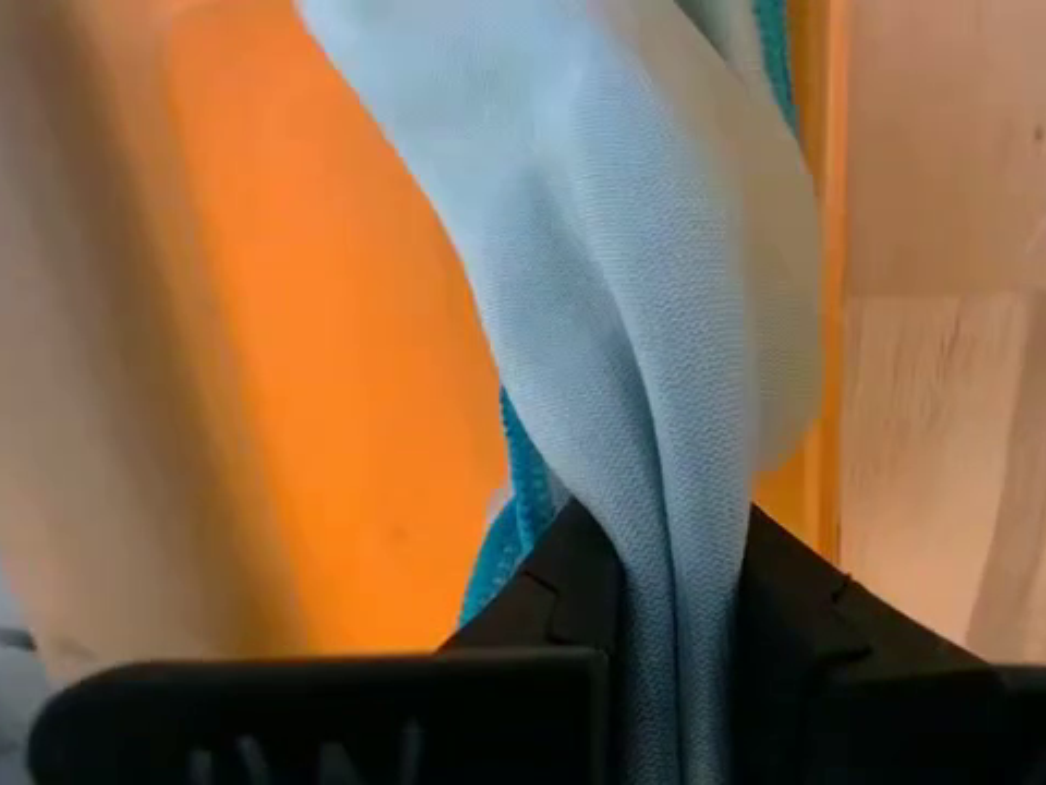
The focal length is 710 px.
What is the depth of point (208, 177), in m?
0.177
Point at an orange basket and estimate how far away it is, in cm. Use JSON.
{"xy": [345, 373], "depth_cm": 18.6}
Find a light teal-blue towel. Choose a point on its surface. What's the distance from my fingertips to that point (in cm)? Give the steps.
Where the fingertips would meet: at (675, 524), depth ~ 11.0 cm
Light teal-blue towel: at (604, 284), depth ~ 9.0 cm
Ahead = object depth - fingertip depth = 9.0 - 11.0 = -2.0 cm
Right of the fingertips ~ -1.1 cm
Down from the fingertips ~ -3.4 cm
Distance = sqrt(ahead**2 + right**2 + down**2) = sqrt((-2.0)**2 + (-1.1)**2 + (-3.4)**2) = 4.1 cm
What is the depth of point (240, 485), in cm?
20.9
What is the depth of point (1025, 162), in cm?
12.4
